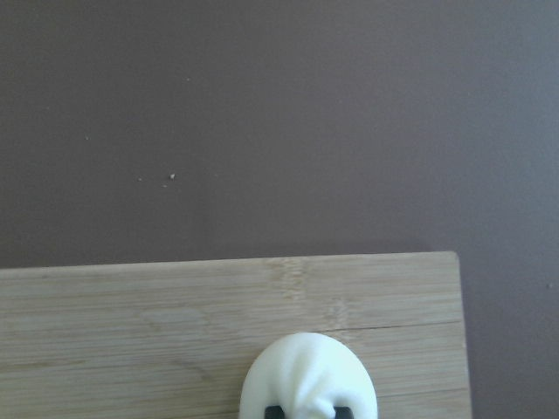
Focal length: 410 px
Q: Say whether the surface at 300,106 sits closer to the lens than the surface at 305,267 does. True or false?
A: false
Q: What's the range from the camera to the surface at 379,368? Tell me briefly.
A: 0.188m, roughly.
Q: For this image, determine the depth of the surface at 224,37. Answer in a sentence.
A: It's about 0.220m away.
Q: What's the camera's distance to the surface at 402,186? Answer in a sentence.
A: The camera is 0.223m from the surface at 402,186.
